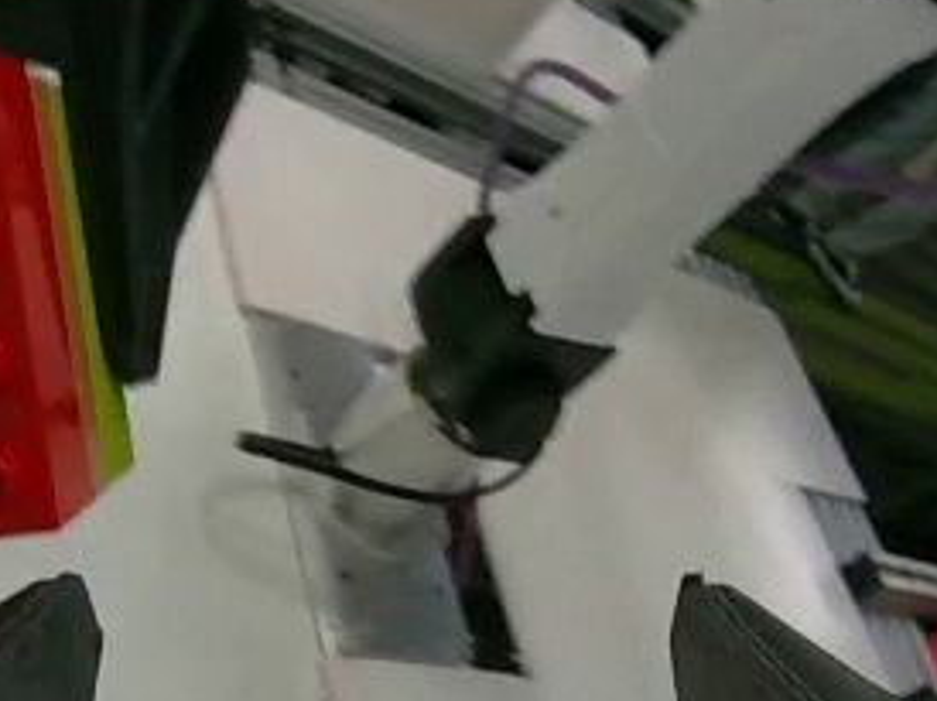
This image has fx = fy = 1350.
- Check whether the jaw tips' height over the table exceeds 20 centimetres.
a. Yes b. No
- a.
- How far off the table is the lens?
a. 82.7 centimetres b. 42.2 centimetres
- b.
